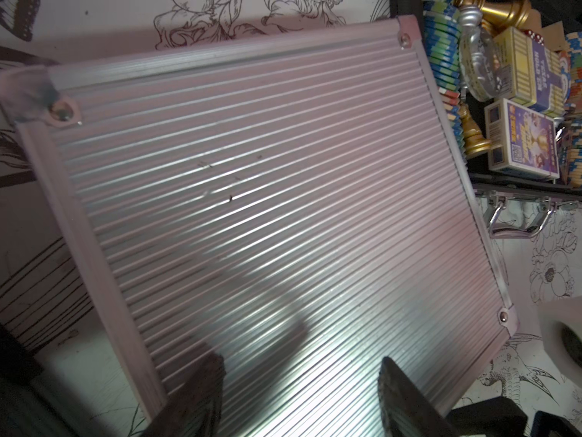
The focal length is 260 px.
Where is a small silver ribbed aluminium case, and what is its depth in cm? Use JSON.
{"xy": [252, 176], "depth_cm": 11.2}
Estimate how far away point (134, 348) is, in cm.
8.9
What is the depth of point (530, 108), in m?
0.26
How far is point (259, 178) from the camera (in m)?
0.11
